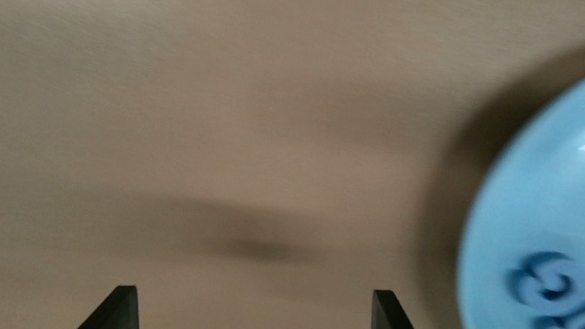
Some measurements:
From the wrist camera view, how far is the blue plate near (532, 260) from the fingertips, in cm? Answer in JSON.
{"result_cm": 14.4}

